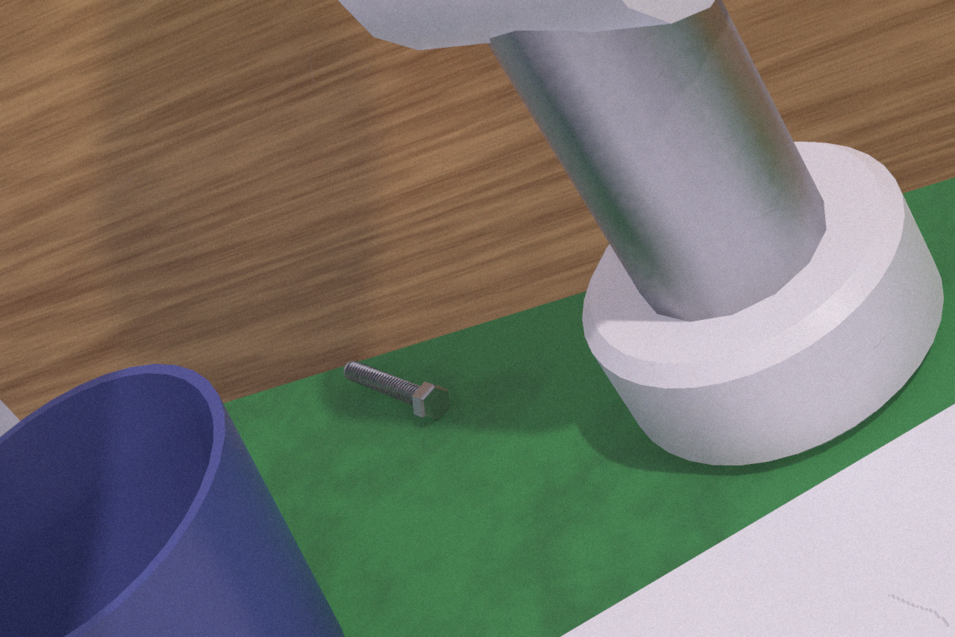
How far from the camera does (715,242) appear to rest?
394 millimetres

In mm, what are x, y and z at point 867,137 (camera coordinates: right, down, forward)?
(139, -65, 641)

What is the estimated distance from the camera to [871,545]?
385mm

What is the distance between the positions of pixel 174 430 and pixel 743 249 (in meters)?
0.146

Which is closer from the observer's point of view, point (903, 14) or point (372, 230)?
point (903, 14)

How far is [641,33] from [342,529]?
0.176m

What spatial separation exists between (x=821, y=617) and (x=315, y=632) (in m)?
0.120

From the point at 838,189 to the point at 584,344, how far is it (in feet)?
0.304

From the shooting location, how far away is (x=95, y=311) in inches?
29.62

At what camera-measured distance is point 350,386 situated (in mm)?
525

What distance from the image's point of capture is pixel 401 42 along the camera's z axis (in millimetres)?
385

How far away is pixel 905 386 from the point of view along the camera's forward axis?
41.4 cm

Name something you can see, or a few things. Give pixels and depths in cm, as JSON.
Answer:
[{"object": "bolt", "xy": [401, 389], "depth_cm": 49.8}]

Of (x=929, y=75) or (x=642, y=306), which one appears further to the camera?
(x=929, y=75)

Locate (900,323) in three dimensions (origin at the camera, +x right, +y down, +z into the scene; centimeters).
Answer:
(9.5, 0.1, 40.3)

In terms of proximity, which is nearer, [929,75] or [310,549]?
[310,549]

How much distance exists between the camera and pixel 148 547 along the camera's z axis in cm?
46.0

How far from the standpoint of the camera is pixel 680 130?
1.235ft
